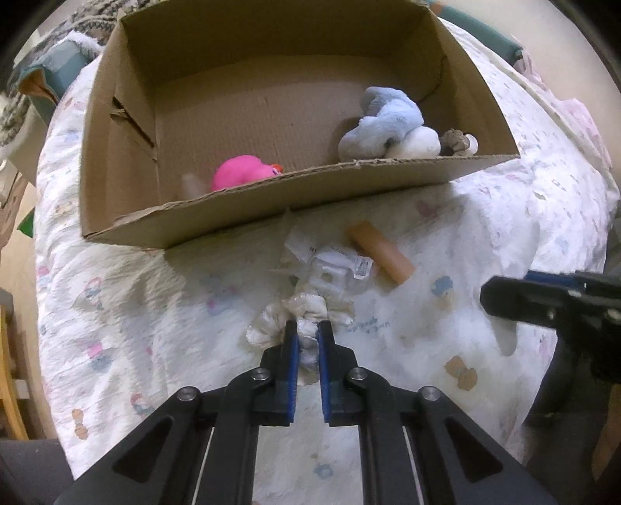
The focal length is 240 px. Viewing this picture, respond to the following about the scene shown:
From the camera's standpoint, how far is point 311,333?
0.368 feet

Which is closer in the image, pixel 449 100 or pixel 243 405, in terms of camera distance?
pixel 243 405

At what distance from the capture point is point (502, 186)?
204 millimetres

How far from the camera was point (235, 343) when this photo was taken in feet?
0.444

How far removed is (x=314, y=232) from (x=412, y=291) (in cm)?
8.0

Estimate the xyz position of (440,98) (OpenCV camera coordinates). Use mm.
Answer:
(133, -166, 169)

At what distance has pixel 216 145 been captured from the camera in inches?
6.63

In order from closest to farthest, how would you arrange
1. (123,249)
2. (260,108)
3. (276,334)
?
(276,334) < (123,249) < (260,108)

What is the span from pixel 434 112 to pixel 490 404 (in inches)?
10.40

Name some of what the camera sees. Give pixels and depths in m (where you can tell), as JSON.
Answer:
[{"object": "printed quilt", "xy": [136, 310], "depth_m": 0.127}, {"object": "cardboard box", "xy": [295, 202]}, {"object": "cream frilly cloth", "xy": [306, 310], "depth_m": 0.118}, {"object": "tan cylinder", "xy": [382, 252], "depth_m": 0.150}, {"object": "small brown plush", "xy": [460, 141], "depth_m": 0.167}, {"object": "clear plastic packet", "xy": [333, 263]}]

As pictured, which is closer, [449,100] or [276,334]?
[276,334]

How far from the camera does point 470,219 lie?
17.3cm

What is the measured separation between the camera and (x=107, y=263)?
0.134 m

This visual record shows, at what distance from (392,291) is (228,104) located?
0.674 ft

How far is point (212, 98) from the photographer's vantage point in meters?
0.167

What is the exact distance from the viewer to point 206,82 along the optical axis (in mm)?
166

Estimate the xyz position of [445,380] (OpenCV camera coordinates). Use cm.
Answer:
(9.1, 7.7, 12.6)

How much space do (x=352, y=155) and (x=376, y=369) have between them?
14.6 cm
